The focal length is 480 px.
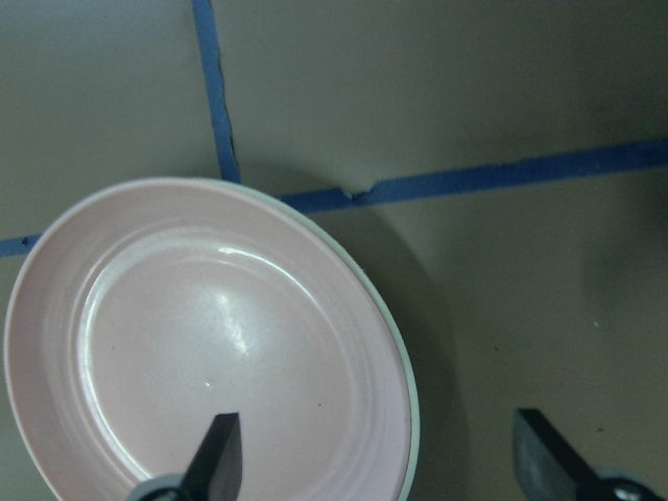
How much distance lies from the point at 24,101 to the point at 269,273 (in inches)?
6.80

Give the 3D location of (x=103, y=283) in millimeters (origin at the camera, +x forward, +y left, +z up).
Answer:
(249, 120, -16)

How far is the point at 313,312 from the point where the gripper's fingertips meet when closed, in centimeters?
7.2

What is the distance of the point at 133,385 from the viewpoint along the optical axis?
26.2 cm

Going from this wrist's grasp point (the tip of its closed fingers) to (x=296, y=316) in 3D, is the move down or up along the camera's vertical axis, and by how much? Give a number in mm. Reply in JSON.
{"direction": "up", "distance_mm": 27}

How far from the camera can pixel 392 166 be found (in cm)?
20.8

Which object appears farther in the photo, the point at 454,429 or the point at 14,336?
the point at 14,336

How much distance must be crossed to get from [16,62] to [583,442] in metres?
0.338

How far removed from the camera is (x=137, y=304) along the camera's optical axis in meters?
0.252

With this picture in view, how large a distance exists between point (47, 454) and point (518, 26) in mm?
301

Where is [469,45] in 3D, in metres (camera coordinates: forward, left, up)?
(0.191, -0.052, 0.082)

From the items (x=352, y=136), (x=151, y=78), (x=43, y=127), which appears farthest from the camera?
(x=43, y=127)

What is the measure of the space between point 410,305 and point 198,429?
0.434ft

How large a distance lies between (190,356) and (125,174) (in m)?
0.100

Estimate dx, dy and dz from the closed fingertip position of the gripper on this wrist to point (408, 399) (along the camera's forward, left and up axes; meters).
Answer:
(0.038, -0.017, -0.003)

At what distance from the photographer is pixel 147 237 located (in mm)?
234

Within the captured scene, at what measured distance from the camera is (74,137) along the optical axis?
25.8 cm

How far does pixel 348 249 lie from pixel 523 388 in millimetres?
96

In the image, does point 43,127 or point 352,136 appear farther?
point 43,127

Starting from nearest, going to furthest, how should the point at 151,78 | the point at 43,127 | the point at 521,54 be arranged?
the point at 521,54 < the point at 151,78 < the point at 43,127

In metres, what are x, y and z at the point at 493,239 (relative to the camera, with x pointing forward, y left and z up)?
(0.201, -0.065, 0.005)

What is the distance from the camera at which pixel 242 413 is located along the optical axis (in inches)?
9.64

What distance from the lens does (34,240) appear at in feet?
0.914

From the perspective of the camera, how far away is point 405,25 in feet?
0.647

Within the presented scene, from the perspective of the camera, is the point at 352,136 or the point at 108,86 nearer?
the point at 352,136

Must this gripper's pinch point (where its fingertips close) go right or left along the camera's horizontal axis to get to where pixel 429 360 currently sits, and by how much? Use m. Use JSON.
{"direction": "right", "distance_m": 0.029}

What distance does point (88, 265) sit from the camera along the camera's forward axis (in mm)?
242
